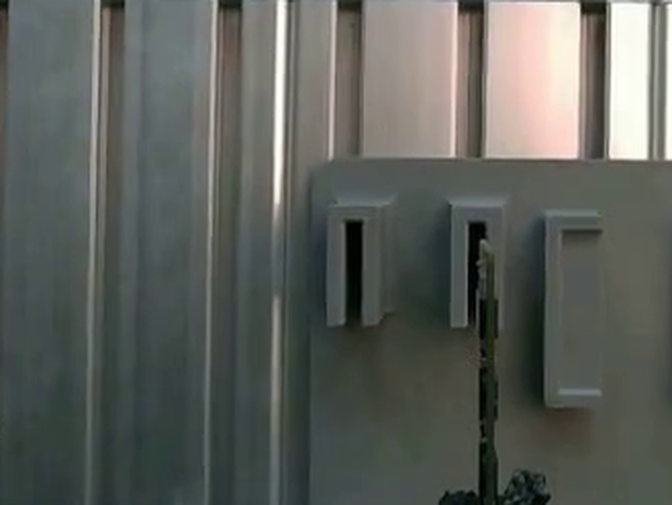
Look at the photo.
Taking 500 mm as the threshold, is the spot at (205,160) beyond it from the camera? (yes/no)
no

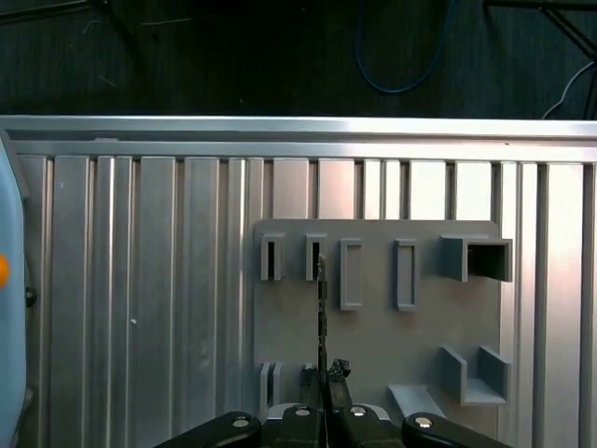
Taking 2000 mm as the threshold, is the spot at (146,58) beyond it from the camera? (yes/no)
no

